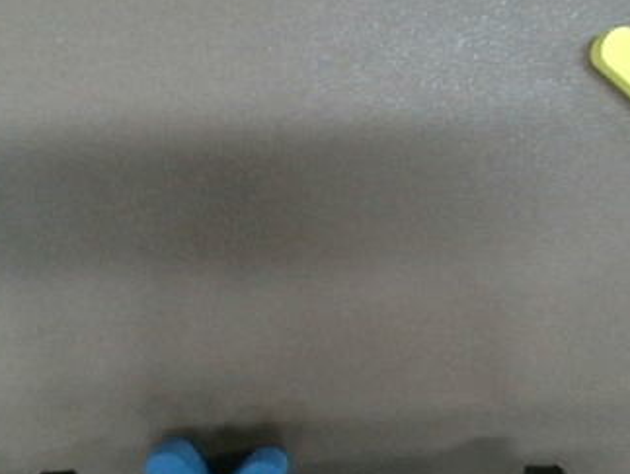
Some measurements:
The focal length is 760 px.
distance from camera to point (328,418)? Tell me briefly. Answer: Somewhere near 0.16 m.
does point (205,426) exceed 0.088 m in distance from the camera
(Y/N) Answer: Y
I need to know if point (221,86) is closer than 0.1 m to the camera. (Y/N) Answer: N
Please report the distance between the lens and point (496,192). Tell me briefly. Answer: About 0.15 m from the camera.
